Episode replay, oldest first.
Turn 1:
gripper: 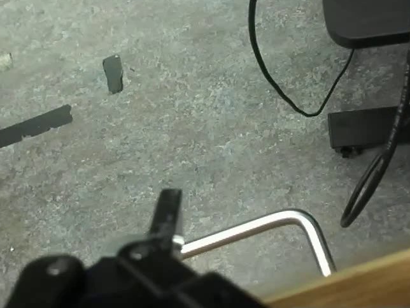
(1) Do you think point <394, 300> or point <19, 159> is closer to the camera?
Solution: point <394, 300>
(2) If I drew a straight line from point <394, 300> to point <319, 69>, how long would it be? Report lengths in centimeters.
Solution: 88.4
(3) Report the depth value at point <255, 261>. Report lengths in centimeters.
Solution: 94.6
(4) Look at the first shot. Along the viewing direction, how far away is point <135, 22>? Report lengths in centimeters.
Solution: 115.7
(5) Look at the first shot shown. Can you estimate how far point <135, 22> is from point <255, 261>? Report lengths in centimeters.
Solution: 64.4
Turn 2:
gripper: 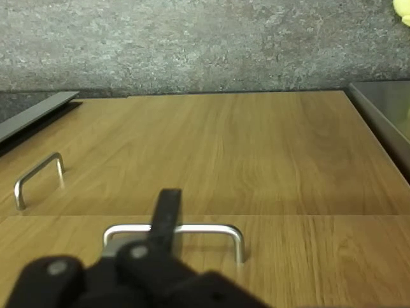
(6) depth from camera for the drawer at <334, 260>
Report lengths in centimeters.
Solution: 33.9
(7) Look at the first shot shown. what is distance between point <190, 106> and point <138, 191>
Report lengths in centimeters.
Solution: 22.6
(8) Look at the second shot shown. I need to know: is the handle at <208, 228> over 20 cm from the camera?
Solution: Yep.
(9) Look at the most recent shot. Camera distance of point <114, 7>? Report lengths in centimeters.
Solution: 101.9
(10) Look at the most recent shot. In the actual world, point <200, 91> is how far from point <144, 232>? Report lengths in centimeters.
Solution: 71.9
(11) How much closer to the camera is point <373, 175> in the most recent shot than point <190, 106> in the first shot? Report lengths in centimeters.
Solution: 54.4
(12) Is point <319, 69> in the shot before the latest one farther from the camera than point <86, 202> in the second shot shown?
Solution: Yep.
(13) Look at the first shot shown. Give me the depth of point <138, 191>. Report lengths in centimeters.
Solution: 106.6
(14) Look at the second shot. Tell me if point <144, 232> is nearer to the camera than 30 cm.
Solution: Nope.
